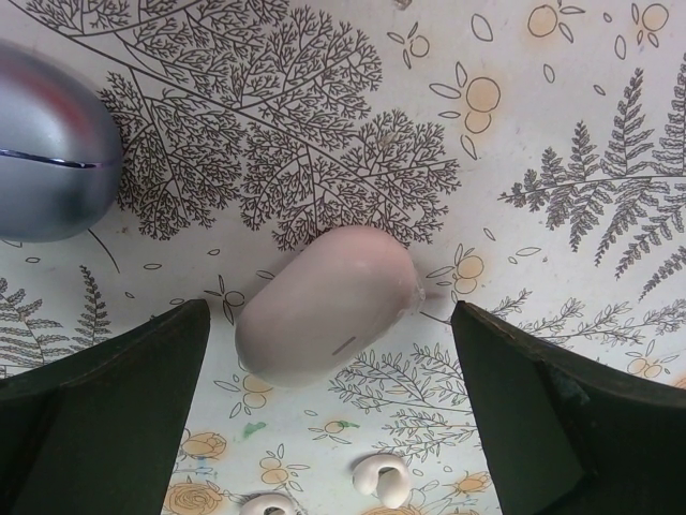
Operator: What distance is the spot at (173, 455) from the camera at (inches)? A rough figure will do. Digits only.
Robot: 5
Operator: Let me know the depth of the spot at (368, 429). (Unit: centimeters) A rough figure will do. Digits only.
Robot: 19
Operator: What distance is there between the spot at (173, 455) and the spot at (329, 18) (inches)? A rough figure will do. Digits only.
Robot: 5
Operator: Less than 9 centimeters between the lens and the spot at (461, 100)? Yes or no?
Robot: no
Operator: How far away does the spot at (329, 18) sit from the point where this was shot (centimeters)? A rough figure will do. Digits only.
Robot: 11
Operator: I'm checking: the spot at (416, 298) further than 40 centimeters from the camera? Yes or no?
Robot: no
